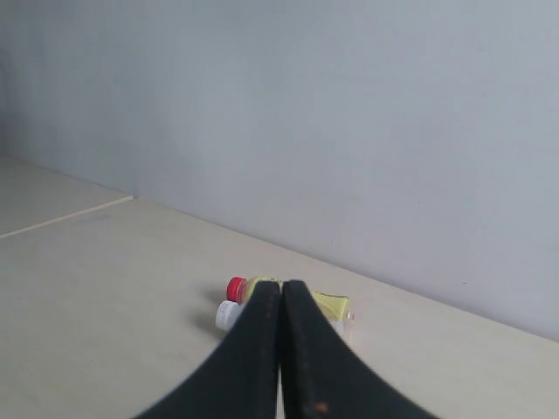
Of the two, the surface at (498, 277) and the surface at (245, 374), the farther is the surface at (498, 277).
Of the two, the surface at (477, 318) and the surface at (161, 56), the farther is the surface at (161, 56).
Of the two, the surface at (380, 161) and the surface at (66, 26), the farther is the surface at (66, 26).
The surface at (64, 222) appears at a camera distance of 1009 mm.
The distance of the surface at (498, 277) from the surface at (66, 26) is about 1139 mm.
